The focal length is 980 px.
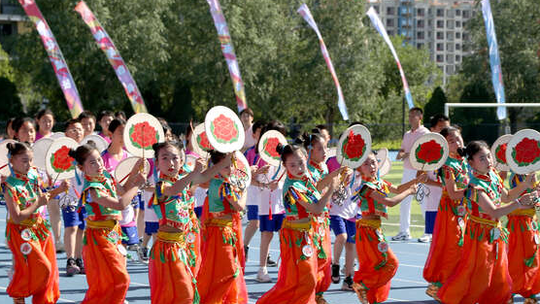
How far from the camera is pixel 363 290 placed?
934cm

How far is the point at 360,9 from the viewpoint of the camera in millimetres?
44079

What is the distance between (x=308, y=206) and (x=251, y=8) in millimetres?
34896

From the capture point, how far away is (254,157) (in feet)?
37.9

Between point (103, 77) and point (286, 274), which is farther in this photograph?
point (103, 77)

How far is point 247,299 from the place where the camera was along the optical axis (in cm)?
916

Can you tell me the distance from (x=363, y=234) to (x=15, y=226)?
326 centimetres

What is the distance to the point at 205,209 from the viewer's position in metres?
9.22

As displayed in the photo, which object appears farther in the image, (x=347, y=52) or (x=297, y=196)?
(x=347, y=52)

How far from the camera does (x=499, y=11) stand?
4885cm

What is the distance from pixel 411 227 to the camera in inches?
677

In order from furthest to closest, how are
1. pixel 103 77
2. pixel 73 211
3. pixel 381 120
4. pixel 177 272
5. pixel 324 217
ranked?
pixel 381 120 → pixel 103 77 → pixel 73 211 → pixel 324 217 → pixel 177 272

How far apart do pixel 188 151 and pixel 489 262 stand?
416 centimetres

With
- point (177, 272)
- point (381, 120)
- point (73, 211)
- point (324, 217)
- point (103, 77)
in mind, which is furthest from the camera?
point (381, 120)

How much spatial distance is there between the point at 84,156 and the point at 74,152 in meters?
0.19

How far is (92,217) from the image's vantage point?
819 cm

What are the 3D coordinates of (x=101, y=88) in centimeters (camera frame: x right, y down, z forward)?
(-689, -258, 4020)

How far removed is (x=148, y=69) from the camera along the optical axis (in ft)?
131

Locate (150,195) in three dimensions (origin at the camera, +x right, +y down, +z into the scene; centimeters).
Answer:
(-150, 55, 1232)

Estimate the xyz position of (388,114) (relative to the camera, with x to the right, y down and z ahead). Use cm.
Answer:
(634, -203, 5230)

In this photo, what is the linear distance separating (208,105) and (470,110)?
1202 centimetres

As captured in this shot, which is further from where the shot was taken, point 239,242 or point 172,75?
point 172,75

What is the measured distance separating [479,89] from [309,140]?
38.7m
